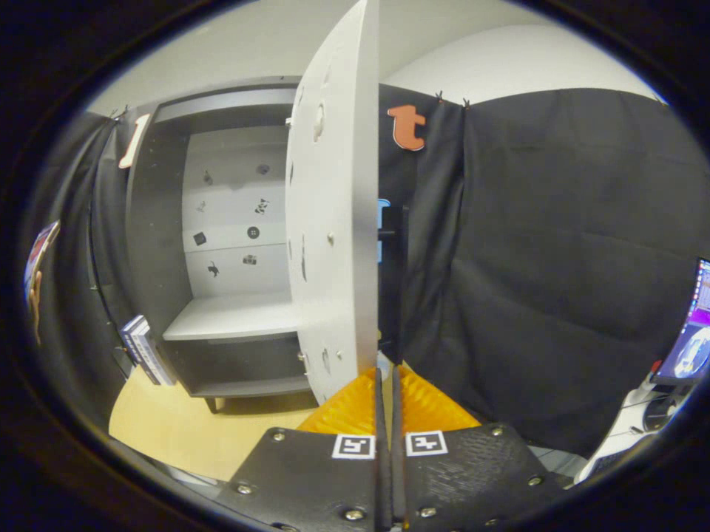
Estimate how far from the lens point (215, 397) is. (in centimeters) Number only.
47.6
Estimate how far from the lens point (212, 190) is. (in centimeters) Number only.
63.1
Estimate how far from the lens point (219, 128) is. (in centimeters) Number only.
54.7
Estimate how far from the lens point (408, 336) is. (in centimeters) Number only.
118.1
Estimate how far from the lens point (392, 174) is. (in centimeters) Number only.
97.0
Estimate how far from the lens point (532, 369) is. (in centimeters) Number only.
63.3
